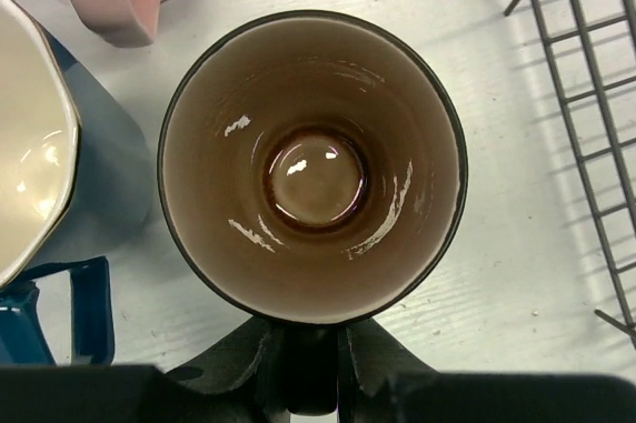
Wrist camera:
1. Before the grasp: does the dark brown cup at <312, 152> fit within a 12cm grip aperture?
yep
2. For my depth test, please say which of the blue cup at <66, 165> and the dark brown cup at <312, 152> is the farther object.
That would be the dark brown cup.
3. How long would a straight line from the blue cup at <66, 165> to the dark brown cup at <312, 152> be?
Around 7.2cm.
